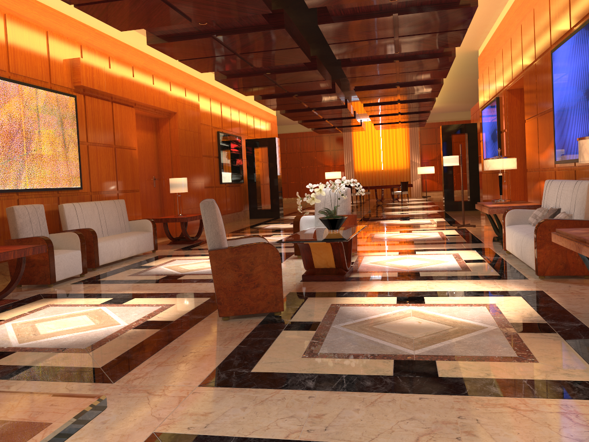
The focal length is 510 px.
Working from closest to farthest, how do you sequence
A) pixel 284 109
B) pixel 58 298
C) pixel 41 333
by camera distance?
pixel 41 333 → pixel 58 298 → pixel 284 109

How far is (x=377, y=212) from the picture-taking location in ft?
53.0

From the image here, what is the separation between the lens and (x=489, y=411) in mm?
2276

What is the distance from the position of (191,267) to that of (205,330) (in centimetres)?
314

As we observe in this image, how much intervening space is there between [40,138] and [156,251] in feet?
9.05

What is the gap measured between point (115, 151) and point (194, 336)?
20.2 feet

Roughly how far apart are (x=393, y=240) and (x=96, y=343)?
19.2ft

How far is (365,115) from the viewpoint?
25.2 m

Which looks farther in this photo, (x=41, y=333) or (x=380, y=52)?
(x=380, y=52)

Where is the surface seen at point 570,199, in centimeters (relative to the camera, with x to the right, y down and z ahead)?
(286, -1, 528)

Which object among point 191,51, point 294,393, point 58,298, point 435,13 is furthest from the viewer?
point 191,51

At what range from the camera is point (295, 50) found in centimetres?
859

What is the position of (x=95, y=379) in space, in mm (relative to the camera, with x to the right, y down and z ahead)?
(-1143, 1025, 2922)

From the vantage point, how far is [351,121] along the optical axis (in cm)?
1933

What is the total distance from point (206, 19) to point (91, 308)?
13.2 feet

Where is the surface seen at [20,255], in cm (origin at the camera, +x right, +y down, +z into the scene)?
(-279, 56, 519)

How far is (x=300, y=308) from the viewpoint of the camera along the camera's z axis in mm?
4310

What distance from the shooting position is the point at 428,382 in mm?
2636

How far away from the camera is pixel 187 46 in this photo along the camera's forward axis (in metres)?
7.97

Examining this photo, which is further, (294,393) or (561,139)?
(561,139)

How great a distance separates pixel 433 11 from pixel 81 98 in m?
5.48

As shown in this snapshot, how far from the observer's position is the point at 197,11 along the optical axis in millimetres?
6408

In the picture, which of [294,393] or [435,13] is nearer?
[294,393]
